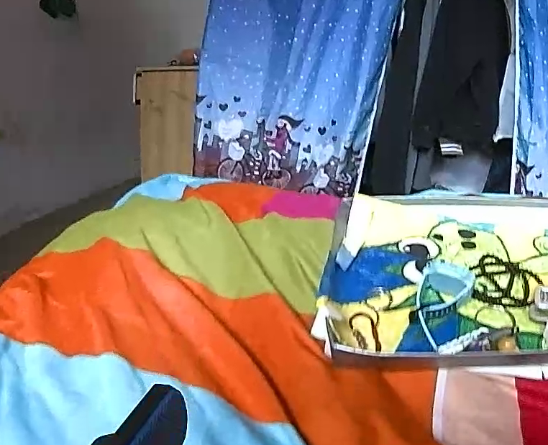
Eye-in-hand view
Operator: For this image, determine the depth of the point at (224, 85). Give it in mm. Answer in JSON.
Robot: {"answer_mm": 1394}
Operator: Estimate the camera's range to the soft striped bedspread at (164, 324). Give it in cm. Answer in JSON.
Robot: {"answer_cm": 43.8}
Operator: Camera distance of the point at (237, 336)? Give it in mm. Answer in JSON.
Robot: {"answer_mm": 445}
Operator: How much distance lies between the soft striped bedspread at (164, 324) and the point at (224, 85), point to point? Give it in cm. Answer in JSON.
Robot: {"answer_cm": 110.2}
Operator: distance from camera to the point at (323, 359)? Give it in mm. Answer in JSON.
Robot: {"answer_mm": 402}
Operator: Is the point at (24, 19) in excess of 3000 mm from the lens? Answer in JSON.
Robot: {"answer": false}
